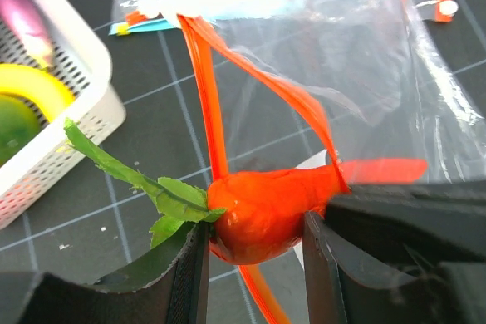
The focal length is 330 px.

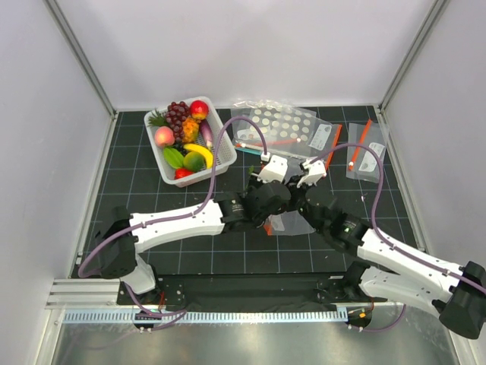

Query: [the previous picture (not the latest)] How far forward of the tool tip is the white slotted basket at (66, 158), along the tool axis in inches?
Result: 5.7
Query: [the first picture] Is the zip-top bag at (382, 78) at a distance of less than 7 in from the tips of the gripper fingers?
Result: No.
